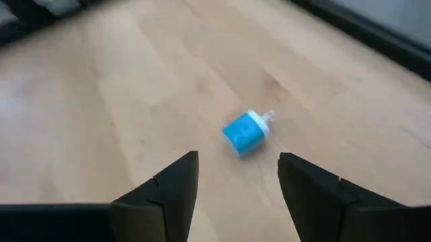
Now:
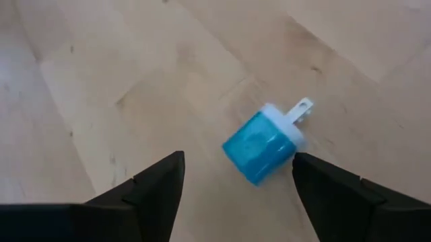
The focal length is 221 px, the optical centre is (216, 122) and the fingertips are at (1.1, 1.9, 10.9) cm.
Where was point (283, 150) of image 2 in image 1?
[256, 133]
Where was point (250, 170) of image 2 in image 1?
[238, 142]
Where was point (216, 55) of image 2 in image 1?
[220, 87]
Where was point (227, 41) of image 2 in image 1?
[228, 80]
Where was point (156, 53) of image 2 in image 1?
[181, 81]
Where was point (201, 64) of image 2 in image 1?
[210, 90]
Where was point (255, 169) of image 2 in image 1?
[241, 141]
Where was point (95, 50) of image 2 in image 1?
[141, 76]
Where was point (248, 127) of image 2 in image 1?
[239, 121]
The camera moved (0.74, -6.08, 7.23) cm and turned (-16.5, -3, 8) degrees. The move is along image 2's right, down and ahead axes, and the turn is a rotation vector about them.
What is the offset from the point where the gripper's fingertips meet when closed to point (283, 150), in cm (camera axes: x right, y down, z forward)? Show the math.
In image 1: (256, 133)
Lens distortion: small
Corrected for the turn = (256, 133) rotated by (16.5, 3, -8) degrees = (266, 61)
Parallax in y = 61 - 150 = -89 px
Pixels from centre = 61 - 122 = -61 px
Depth = (focal length · move down - pixels from centre · move ahead) / parallax = (221 · (-6.08) - (-61) · 7.23) / (-89) = (-1343.68 - (-441.03)) / (-89) = -902.65 / (-89) = 10.1 cm
Right of the camera = (x - centre x) · depth / focal length = (283 - 216) · 10.1 / 221 = 3.1 cm
Down from the camera = (y - centre y) · depth / focal length = (150 - 122) · 10.1 / 221 = 1.3 cm
Offset = (right, down, depth) - fingertips = (3.1, 1.3, 10.1) - (1.1, 1.9, 10.9) = (2.0, -0.6, -0.8) cm
Between the fingers? yes
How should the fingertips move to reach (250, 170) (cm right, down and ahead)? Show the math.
In image 1: (238, 142)
Lens distortion: small
Corrected for the turn = (238, 142) rotated by (16.5, 3, -8) degrees = (248, 74)
Parallax in y = 74 - 170 = -96 px
Pixels from centre = 74 - 122 = -48 px
Depth = (focal length · move down - pixels from centre · move ahead) / parallax = (221 · (-6.08) - (-48) · 7.23) / (-96) = (-1343.68 - (-347.04)) / (-96) = -996.64 / (-96) = 10.4 cm
Right of the camera = (x - centre x) · depth / focal length = (250 - 216) · 10.4 / 221 = 1.6 cm
Down from the camera = (y - centre y) · depth / focal length = (170 - 122) · 10.4 / 221 = 2.3 cm
Offset = (right, down, depth) - fingertips = (1.6, 2.3, 10.4) - (1.1, 1.9, 10.9) = (0.5, 0.4, -0.5) cm
Between the fingers? yes
